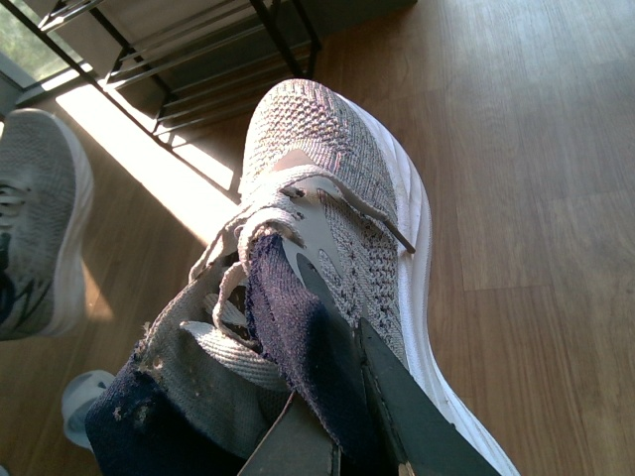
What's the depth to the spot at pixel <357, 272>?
13.1 centimeters.
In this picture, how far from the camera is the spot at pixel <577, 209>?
55.7 centimeters.
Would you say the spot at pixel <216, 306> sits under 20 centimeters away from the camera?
Yes.
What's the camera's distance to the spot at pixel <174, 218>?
93.6 centimeters.
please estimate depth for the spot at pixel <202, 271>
11.5 centimeters.
